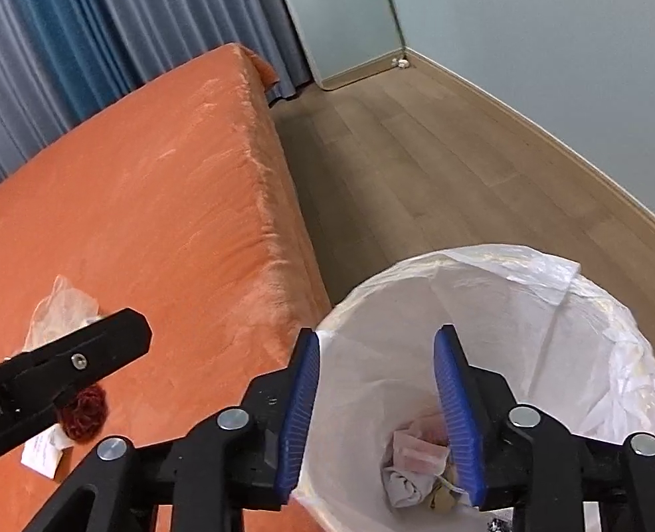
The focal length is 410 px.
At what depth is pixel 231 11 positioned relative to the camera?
64.48 inches

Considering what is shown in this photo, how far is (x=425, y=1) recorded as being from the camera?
4.621ft

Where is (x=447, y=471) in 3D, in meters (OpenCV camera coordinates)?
(0.116, 0.213, 0.371)

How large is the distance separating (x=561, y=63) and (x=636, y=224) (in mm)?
466

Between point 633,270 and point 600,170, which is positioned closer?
point 633,270

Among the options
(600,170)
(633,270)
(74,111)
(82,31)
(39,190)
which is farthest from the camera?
(74,111)

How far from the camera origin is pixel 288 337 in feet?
1.286

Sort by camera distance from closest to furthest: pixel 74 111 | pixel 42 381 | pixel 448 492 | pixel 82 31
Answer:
pixel 42 381, pixel 448 492, pixel 82 31, pixel 74 111

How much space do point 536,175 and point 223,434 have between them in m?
1.209

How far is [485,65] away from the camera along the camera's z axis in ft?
4.080

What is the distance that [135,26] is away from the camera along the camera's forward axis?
5.118 ft

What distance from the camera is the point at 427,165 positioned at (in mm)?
1263

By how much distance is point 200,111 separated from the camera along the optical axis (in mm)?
859

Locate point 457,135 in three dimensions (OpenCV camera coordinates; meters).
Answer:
(0.444, -0.452, 1.326)

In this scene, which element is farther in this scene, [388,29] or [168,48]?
[388,29]

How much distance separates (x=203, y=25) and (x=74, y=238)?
147.6 centimetres

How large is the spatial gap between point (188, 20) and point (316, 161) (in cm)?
99.2

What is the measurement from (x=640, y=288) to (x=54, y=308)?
3.567 feet

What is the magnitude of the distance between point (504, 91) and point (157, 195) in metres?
1.150

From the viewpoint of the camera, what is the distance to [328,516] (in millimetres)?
213

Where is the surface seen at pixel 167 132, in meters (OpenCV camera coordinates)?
(-0.365, -0.290, 0.843)

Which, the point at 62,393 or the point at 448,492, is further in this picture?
the point at 448,492

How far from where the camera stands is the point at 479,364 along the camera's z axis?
39.7cm
